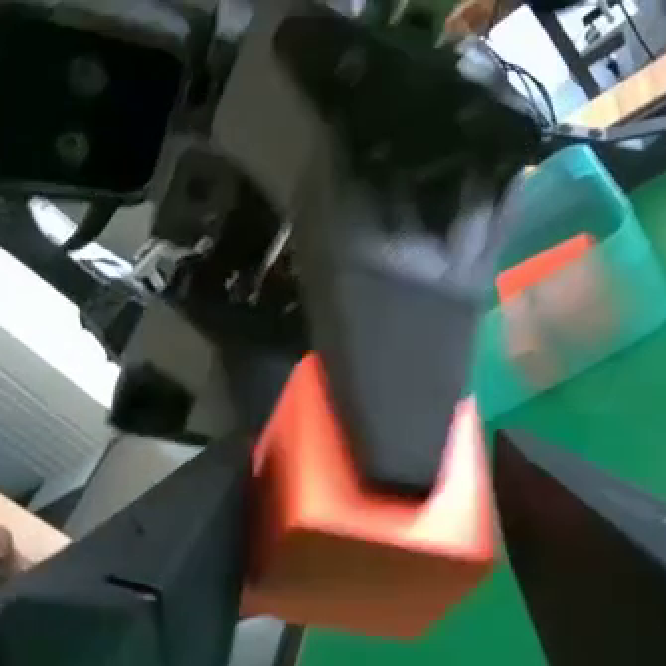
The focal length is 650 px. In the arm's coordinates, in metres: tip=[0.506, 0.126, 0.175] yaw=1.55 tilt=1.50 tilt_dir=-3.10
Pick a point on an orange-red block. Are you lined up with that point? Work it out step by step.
Orange-red block: at (370, 557)
Going straight down, the gripper lands at: (393, 462)
Gap right in the picture ≈ -0.003 m
Gap up in the picture ≈ -0.024 m
Picture right, in the arm's axes = (cos(yaw), sin(yaw)) = (cos(1.55), sin(1.55)) = (0.021, 1.000)
Picture up, in the arm's axes = (-sin(yaw), cos(yaw)) = (-1.000, 0.021)
Move = gap right × picture right + gap up × picture up = -0.003 × (0.021, 1.000) + (-0.024) × (-1.000, 0.021) = (0.024, -0.004) m
New position = tip + move = (0.506, 0.126) + (0.024, -0.004) = (0.530, 0.122) m
Distance to move = √(0.024² + (-0.004)²) = 0.024 m
Lined up (within 0.02 m)? 0.024 ≥ 0.02, so no
